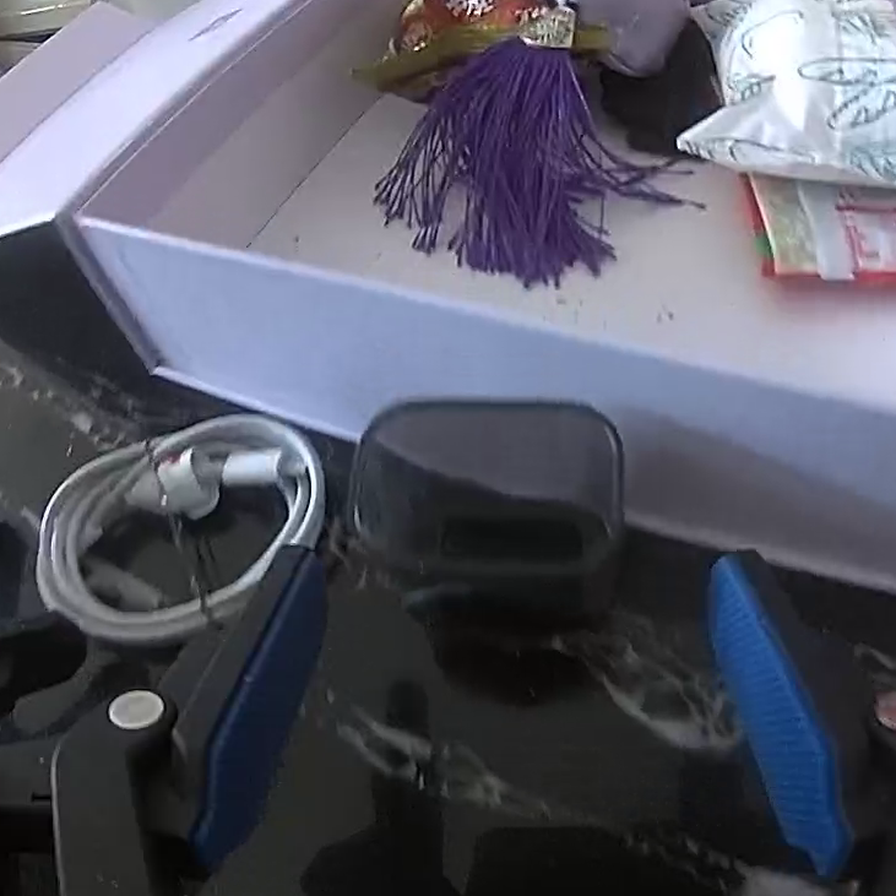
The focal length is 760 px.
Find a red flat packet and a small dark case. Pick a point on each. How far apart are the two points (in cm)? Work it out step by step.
Red flat packet: at (852, 240), depth ~ 19.3 cm
Small dark case: at (484, 506), depth ~ 11.9 cm
Difference in the image plane ~ 11.3 cm
Depth difference = 19.3 - 11.9 = 7.4 cm
Total distance = sqrt(difference in the image plane**2 + depth difference**2) = sqrt(11.3**2 + 7.4**2) = 13.5 cm
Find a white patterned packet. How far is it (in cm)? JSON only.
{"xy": [839, 101], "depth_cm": 17.3}
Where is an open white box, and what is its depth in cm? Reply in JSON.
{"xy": [644, 406], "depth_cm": 12.8}
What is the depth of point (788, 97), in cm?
17.9
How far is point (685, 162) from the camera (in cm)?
23.5
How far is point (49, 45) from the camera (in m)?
0.368
